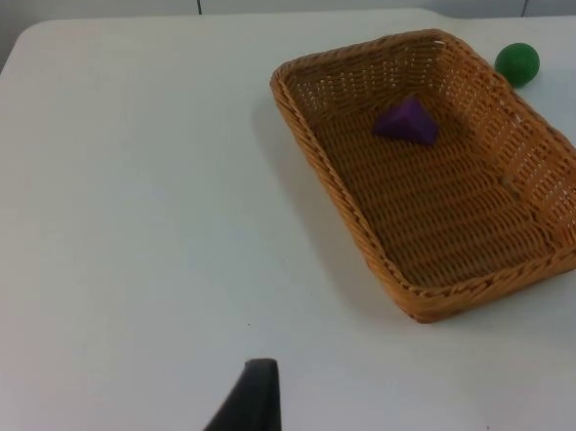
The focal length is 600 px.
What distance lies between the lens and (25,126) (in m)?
0.636

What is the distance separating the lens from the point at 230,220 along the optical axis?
53.6cm

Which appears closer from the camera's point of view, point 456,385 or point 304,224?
point 456,385

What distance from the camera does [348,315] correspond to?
46.8 centimetres

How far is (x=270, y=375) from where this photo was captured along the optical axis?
13.7 centimetres

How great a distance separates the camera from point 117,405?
1.384ft

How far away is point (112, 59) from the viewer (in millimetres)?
720

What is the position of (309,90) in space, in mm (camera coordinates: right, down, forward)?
(22, -127, 610)

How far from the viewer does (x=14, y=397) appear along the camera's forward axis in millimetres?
428

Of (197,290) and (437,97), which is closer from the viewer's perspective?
(197,290)

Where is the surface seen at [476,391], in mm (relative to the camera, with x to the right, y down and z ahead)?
(134, 125, 423)

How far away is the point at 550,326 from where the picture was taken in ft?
1.505

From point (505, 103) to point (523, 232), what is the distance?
0.125 meters

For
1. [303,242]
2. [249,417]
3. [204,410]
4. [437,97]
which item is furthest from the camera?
[437,97]

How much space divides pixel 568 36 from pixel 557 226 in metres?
0.331

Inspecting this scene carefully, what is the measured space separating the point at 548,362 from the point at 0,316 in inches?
16.47

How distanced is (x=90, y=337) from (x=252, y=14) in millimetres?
490

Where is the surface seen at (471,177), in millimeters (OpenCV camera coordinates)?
(171, -35, 561)

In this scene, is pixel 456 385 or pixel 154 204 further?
pixel 154 204

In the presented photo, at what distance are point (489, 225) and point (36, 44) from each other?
1.885ft

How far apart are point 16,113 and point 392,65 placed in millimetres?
403

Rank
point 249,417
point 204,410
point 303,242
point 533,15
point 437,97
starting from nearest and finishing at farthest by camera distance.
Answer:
point 249,417
point 204,410
point 303,242
point 437,97
point 533,15

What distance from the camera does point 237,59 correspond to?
71.3 cm
